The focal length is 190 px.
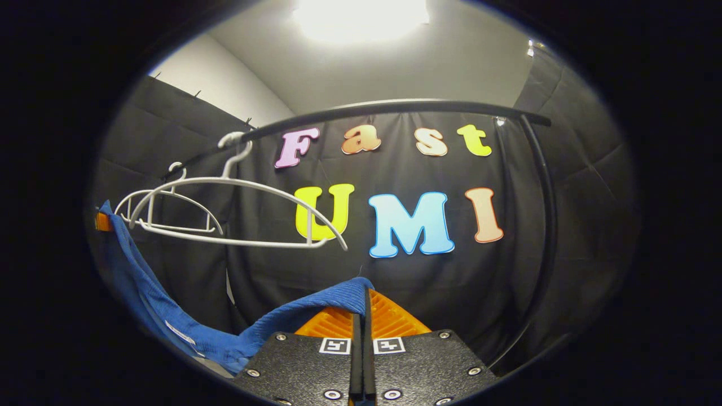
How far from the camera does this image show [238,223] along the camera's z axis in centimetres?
87.4

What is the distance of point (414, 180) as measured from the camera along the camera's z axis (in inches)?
32.39

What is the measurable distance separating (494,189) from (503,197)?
0.071 meters

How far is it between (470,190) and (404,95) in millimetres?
1952

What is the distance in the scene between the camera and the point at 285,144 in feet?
3.431

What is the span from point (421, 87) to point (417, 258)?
7.327ft

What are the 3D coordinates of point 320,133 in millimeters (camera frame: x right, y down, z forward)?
(-266, -526, 1044)

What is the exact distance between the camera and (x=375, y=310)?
105 mm

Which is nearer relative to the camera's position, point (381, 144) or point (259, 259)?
point (259, 259)

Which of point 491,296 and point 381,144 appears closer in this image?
point 491,296

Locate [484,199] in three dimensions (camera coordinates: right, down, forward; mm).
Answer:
(579, -39, 716)

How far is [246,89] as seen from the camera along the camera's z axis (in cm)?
115.9

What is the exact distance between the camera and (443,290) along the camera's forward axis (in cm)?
62.1

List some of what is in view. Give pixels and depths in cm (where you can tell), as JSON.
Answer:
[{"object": "post", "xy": [550, 221]}, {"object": "blue garment", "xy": [146, 293]}, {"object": "rail", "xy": [395, 106], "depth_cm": 17.0}]

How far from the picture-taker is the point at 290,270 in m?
0.744

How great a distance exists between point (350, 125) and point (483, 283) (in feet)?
4.064

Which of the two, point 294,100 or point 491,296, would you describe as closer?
point 491,296

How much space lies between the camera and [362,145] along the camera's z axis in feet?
3.159
